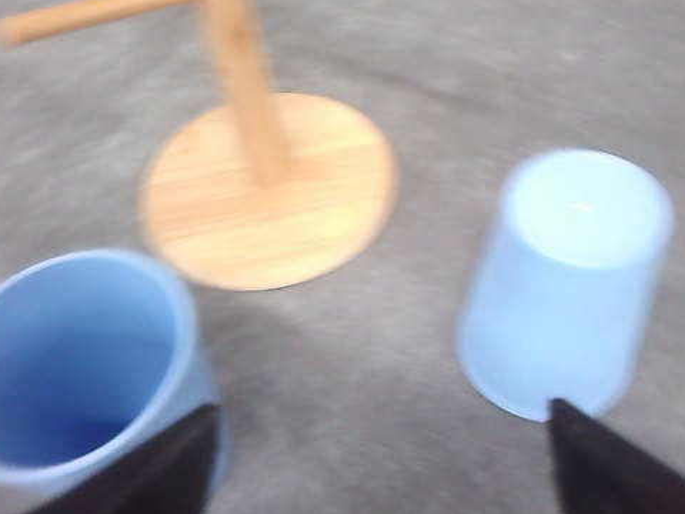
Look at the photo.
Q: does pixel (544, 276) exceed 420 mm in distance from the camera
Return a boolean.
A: false
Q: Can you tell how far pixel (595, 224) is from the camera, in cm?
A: about 22.8 cm
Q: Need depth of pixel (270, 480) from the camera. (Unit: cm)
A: about 29.4 cm
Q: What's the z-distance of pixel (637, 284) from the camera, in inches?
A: about 9.2 in
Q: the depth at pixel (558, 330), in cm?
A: about 24.7 cm
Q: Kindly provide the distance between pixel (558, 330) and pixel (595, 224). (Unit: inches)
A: about 1.8 in
